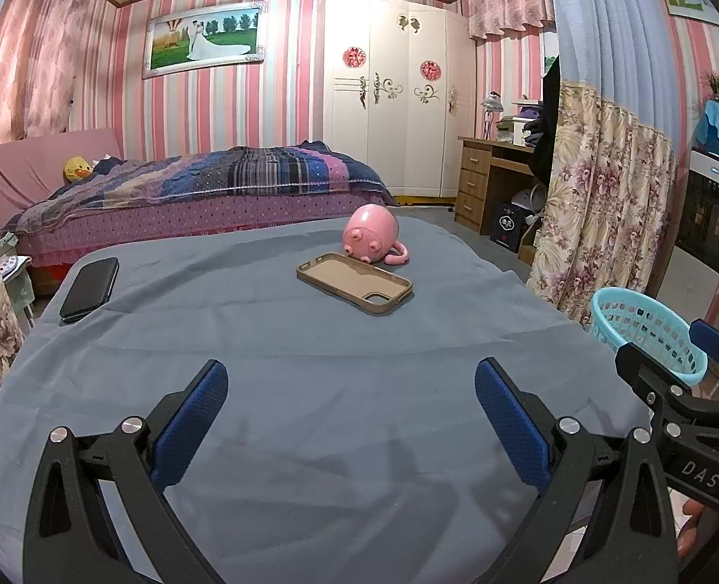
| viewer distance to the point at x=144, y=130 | 87.9 inches |
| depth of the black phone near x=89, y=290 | 11.8 inches |
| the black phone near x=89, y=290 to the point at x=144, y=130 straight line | 124.6 inches |
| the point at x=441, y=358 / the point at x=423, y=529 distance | 6.4 inches |
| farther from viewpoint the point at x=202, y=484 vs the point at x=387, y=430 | the point at x=387, y=430 |
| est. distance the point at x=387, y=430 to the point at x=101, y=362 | 11.2 inches |
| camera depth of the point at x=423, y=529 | 5.4 inches |
